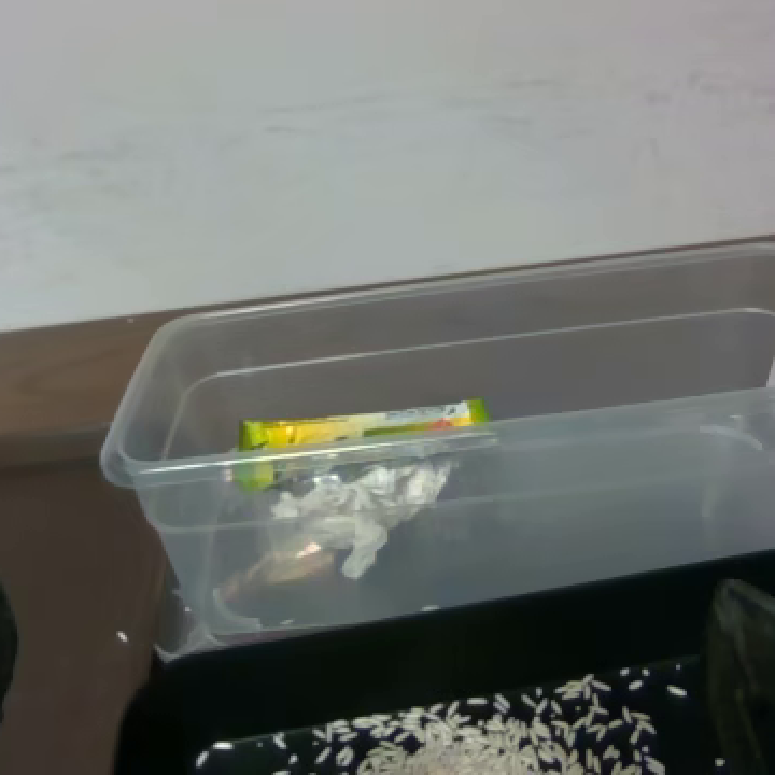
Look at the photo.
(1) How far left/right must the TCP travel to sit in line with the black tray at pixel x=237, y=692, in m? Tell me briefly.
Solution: About 0.041m to the left, I think.
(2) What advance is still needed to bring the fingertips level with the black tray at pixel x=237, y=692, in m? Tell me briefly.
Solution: 0.112m in the pointing direction.
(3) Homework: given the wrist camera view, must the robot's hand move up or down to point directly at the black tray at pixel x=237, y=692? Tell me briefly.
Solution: Down in the wrist-cam view.
